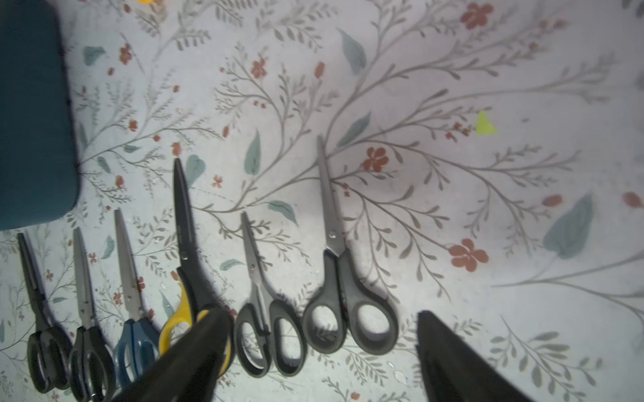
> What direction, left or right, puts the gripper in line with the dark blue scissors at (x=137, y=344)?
left
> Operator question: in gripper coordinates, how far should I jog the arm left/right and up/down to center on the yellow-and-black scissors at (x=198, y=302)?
10.2 cm to the left, 6.9 cm down
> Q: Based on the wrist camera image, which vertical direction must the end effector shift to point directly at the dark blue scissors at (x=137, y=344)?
down
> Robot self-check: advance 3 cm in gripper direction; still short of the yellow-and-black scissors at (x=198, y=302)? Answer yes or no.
yes
